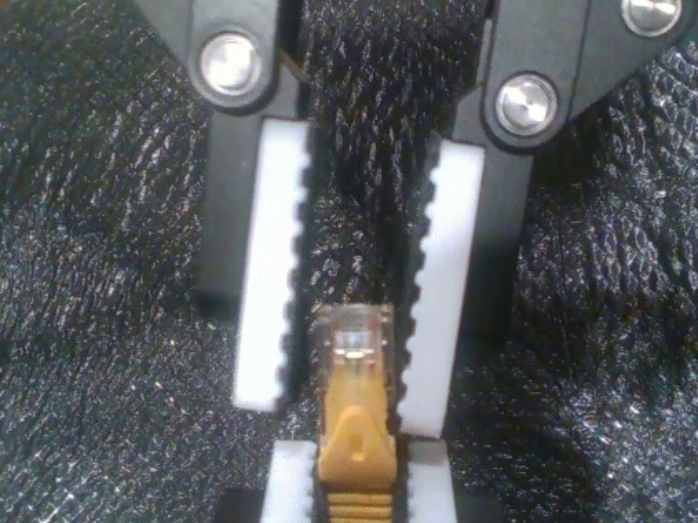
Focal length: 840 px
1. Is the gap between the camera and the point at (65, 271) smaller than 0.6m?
Yes
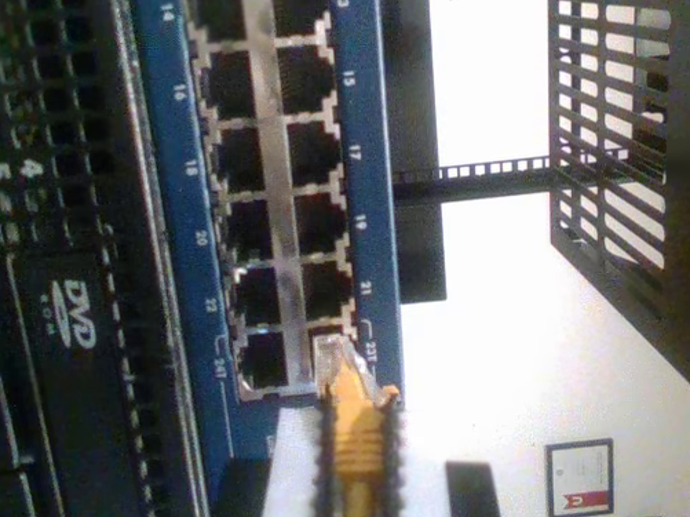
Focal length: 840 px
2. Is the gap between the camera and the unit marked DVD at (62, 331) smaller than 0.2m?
Yes
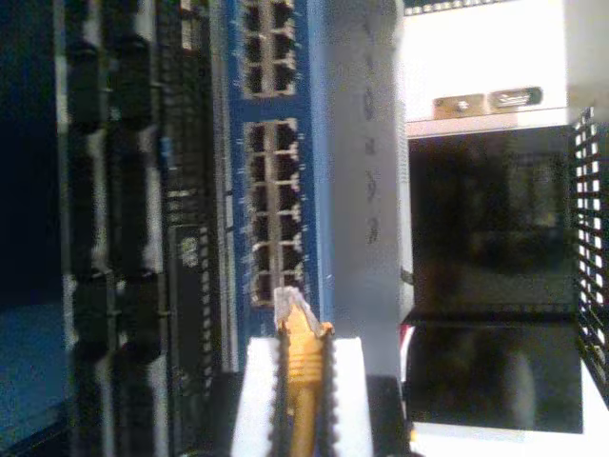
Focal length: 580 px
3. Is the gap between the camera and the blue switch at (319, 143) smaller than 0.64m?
Yes
